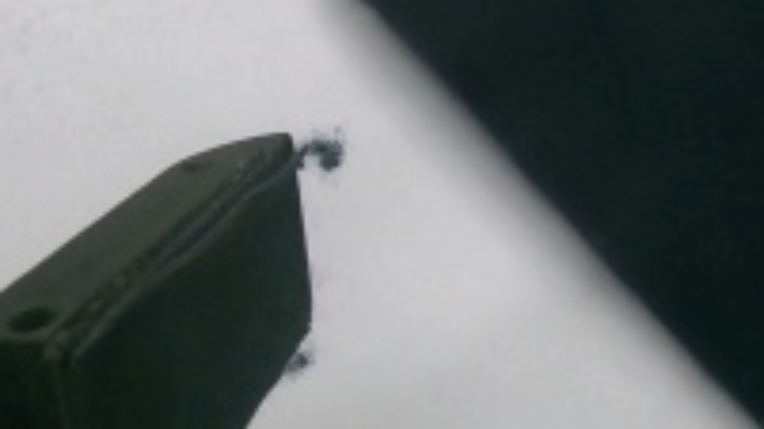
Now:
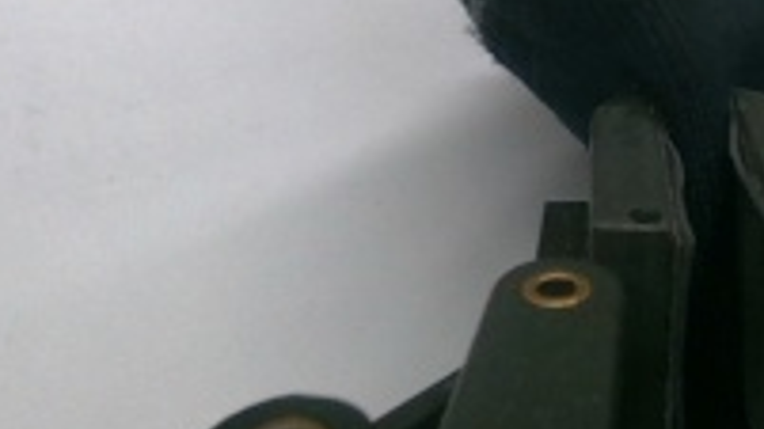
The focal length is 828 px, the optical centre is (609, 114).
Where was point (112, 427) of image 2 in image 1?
[247, 102]
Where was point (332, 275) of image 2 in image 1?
[338, 38]
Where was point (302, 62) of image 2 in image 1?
out of view
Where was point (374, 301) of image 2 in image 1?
[363, 45]
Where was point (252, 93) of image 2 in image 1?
out of view
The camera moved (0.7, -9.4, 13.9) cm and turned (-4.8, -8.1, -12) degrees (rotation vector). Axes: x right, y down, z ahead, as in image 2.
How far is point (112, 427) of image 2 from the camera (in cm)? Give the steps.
Match in image 1: (247, 102)
Lens distortion: small
Corrected for the turn = (247, 102) rotated by (4.8, 8.1, 12) degrees = (393, -25)
Parallax in y = -25 - 427 = -452 px
Pixels from centre = -25 - 114 = -139 px
Depth = (focal length * move down - pixels from centre * move ahead) / parallax = (828 * (-9.4) - (-139) * 13.9) / (-452) = (-7783.2 - (-1932.1)) / (-452) = -5851.1 / (-452) = 12.9 cm
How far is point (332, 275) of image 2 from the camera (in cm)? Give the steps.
Match in image 1: (338, 38)
Lens distortion: small
Corrected for the turn = (338, 38) rotated by (4.8, 8.1, 12) degrees = (487, -70)
Parallax in y = -70 - 275 = -345 px
Pixels from centre = -70 - 114 = -184 px
Depth = (focal length * move down - pixels from centre * move ahead) / parallax = (828 * (-9.4) - (-184) * 13.9) / (-345) = (-7783.2 - (-2557.6)) / (-345) = -5225.6 / (-345) = 15.1 cm
